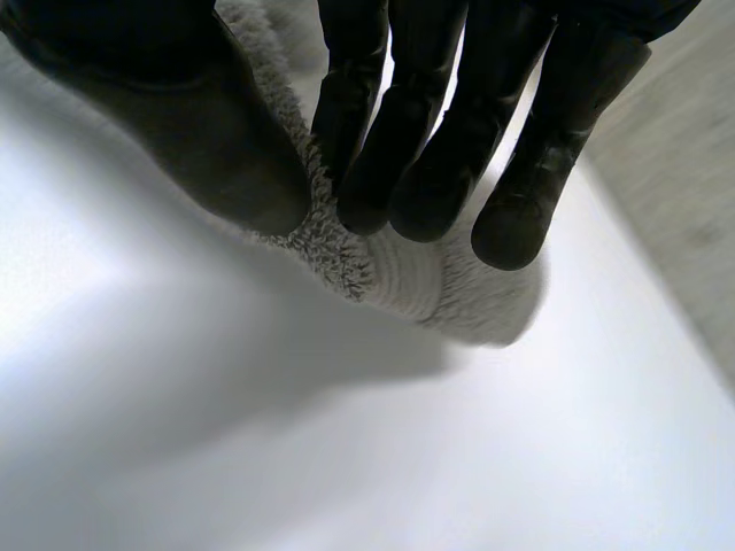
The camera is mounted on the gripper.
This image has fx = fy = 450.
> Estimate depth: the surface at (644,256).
61.1 cm
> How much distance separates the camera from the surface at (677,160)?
56.8 cm
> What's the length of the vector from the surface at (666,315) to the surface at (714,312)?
5.6 cm
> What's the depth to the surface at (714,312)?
56.5 cm
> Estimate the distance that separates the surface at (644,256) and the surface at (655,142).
15.0 cm
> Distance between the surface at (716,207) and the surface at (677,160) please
7.4 cm
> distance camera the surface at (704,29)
52.6 cm
